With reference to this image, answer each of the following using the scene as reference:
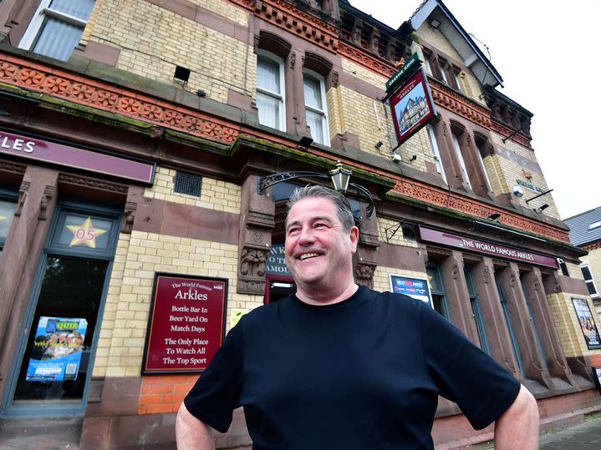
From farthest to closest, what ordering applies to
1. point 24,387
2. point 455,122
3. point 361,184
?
point 455,122 → point 361,184 → point 24,387

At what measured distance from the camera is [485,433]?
6.20m

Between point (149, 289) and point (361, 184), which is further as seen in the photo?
point (361, 184)

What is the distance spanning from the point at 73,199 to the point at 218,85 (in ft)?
11.2

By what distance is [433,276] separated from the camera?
7920 mm

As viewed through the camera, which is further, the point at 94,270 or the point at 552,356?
the point at 552,356

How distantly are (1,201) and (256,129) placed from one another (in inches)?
163

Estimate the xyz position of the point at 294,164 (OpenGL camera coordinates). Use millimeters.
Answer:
(-111, 1144, -5753)

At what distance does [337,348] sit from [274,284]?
471 cm

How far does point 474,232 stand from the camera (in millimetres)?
8492

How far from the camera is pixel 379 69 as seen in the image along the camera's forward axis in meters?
9.50

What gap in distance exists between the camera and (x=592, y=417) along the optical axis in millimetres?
8184

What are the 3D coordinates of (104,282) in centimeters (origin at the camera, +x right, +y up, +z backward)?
(-287, -85, -447)

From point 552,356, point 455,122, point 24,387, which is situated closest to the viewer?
point 24,387

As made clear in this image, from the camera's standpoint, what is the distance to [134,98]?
522cm

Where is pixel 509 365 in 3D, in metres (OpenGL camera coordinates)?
(5.03, -3.38, -7.44)

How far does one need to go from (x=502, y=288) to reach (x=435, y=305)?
298cm

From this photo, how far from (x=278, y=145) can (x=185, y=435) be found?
4.75 metres

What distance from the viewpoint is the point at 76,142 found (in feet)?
14.9

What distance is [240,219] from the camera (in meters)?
5.32

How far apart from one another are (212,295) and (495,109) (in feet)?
44.6

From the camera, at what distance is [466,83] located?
1225 cm

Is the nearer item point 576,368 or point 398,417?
point 398,417
